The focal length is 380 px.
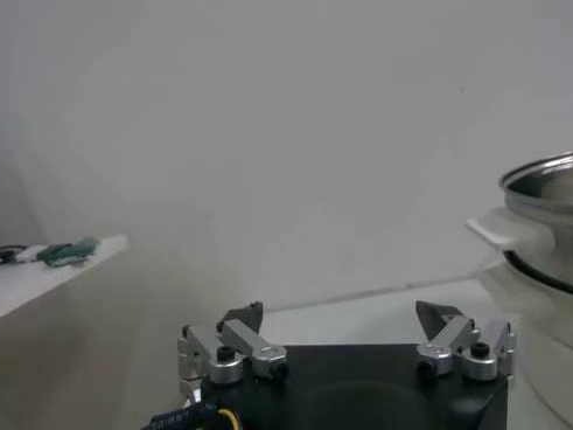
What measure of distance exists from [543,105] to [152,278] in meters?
0.748

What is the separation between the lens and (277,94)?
63.4 cm

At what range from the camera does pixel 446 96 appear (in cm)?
60.0

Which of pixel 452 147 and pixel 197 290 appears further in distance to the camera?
pixel 197 290

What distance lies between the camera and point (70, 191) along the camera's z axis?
0.722 meters

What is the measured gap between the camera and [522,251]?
29.6 centimetres

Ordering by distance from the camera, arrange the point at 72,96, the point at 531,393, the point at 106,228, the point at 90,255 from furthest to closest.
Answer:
the point at 106,228, the point at 72,96, the point at 90,255, the point at 531,393

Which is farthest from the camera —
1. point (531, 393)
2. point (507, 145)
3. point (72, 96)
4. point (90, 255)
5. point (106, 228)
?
point (106, 228)

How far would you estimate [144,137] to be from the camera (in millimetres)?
680

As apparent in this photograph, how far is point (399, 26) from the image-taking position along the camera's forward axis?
585 millimetres

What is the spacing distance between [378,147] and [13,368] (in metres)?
0.859

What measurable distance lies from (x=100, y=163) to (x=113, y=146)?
3.9cm

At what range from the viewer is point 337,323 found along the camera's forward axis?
0.623 m

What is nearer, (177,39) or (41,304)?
(177,39)

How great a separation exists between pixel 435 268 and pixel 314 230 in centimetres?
23.0

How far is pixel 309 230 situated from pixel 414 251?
7.56 inches

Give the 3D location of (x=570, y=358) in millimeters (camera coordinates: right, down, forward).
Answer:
(239, 120, 299)

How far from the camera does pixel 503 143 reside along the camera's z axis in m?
0.605

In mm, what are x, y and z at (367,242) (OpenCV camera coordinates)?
(145, 49, 677)

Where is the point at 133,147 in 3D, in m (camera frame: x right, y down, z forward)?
(-0.262, -0.115, 0.687)

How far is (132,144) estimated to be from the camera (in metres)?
0.686

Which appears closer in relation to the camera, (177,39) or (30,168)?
(177,39)

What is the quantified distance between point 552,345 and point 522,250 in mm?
98
